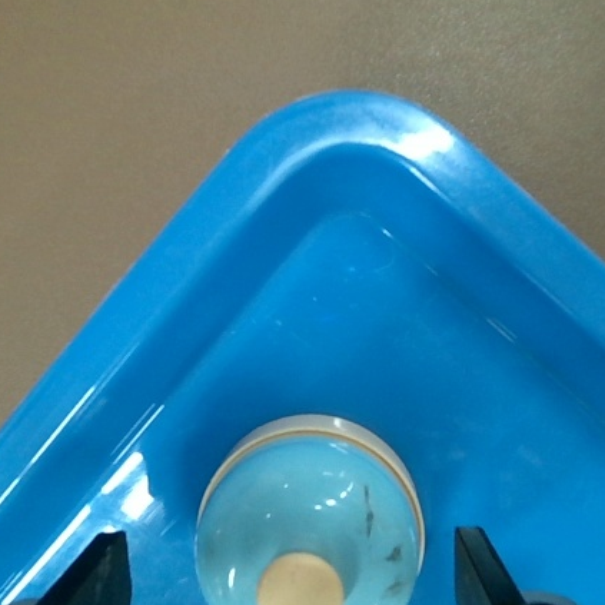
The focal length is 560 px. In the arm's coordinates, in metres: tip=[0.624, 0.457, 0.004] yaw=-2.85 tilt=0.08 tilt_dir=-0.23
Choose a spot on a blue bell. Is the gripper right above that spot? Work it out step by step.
Blue bell: pixel (311, 539)
Where the gripper would land: (291, 539)
Gap right in the image: about 0.009 m
Gap up in the image: about 0.014 m
Image right, in the arm's axes = (cos(yaw), sin(yaw)) = (cos(-2.85), sin(-2.85)) = (-0.958, -0.287)
Image up, in the arm's axes = (-sin(yaw), cos(yaw)) = (0.287, -0.958)
Move = gap right * image right + gap up * image up = 0.009 * (-0.958, -0.287) + 0.014 * (0.287, -0.958) = (-0.005, -0.016) m
Goal = tip + move = (0.624, 0.457) + (-0.005, -0.016) = (0.619, 0.441) m
Length of the move = sqrt((-0.005)^2 + (-0.016)^2) = 0.017 m
Lined up (within 0.02 m)? 0.017 < 0.02, so yes
